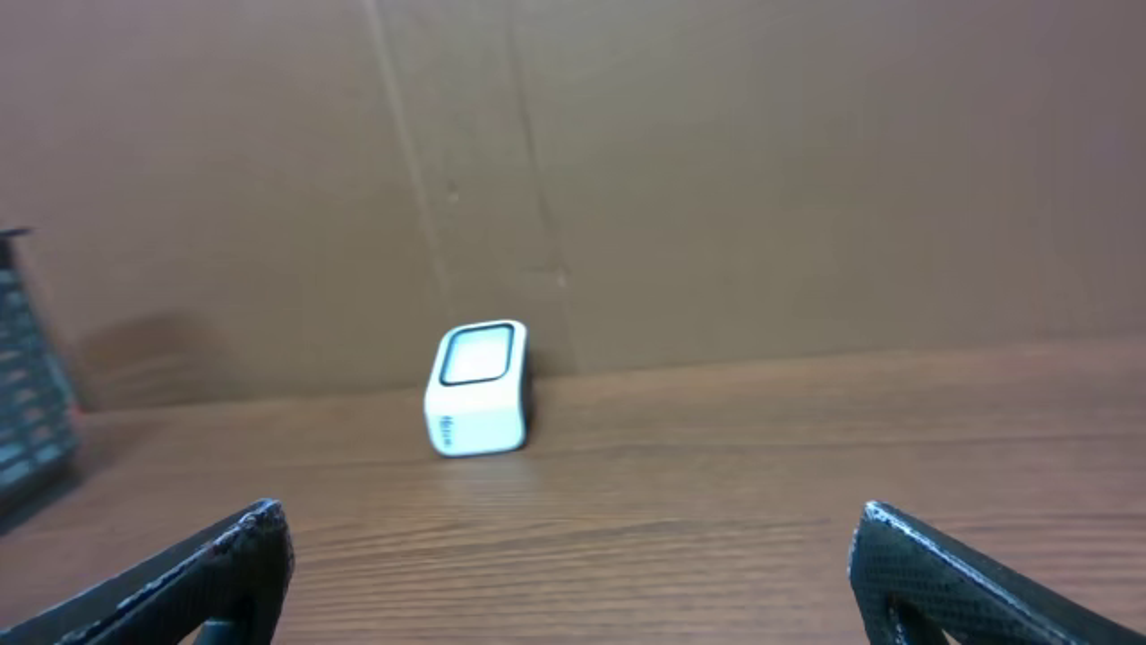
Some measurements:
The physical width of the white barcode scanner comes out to 3.7 in.
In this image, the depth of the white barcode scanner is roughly 21.7 in.
